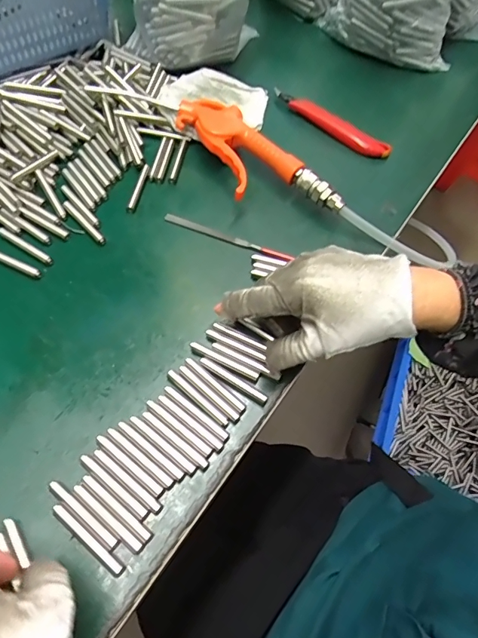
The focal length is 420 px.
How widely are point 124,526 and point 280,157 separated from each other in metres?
0.338

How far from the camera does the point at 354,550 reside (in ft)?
1.229

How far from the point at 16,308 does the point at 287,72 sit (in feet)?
1.633

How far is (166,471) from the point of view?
0.283 meters

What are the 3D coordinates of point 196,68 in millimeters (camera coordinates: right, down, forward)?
(-50, -293, 493)

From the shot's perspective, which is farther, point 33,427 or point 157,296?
point 157,296

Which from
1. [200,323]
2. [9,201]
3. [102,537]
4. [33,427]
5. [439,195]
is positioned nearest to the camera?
[102,537]

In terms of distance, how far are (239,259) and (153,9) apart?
0.999 feet

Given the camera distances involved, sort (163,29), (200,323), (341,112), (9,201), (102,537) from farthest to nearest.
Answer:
(341,112)
(163,29)
(9,201)
(200,323)
(102,537)

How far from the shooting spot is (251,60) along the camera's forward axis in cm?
63.1

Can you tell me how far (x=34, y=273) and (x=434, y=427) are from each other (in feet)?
3.018

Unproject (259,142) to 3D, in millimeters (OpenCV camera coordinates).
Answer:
(20, -172, 412)

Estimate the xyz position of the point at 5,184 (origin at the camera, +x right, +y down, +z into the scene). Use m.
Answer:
(-0.218, -0.126, 0.393)

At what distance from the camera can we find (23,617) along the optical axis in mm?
197

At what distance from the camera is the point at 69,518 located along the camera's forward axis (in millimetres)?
267

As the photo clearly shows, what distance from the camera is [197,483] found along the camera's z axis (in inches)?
11.25

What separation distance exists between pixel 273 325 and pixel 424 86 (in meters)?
0.417

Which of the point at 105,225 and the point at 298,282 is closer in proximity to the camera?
the point at 298,282

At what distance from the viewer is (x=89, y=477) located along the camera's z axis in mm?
279

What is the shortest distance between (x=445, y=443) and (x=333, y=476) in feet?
1.960

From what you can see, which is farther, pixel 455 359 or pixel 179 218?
pixel 179 218

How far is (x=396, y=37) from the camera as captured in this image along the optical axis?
50.0 cm

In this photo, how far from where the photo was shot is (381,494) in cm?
43.6
